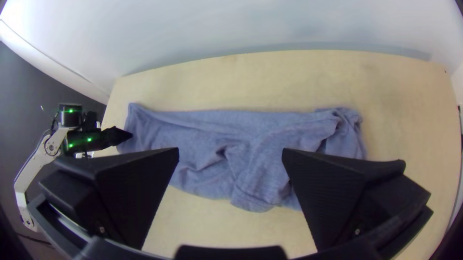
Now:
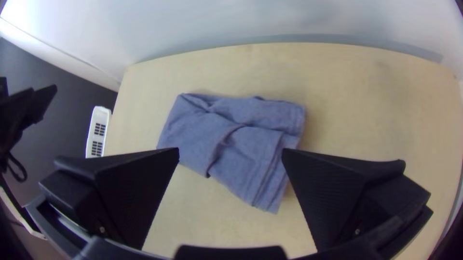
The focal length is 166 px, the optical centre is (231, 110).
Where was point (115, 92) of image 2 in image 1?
[104, 105]
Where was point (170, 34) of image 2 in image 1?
[158, 45]
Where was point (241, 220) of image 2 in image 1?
[229, 233]
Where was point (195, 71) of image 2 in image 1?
[181, 82]
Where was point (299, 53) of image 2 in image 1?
[285, 61]
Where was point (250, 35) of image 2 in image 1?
[236, 46]
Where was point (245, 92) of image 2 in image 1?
[230, 102]
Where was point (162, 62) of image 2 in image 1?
[150, 74]
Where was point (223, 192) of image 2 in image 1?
[209, 205]
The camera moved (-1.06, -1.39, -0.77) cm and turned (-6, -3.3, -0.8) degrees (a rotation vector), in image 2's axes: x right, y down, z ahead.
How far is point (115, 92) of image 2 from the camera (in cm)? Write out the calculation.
Same point in image 1: (104, 105)
Lens distortion: too large to triangulate
Estimated depth ≈ 140.0 cm
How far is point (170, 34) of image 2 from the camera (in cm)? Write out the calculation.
Same point in image 1: (158, 45)
Lens distortion: too large to triangulate
Estimated depth ≈ 42.1 cm
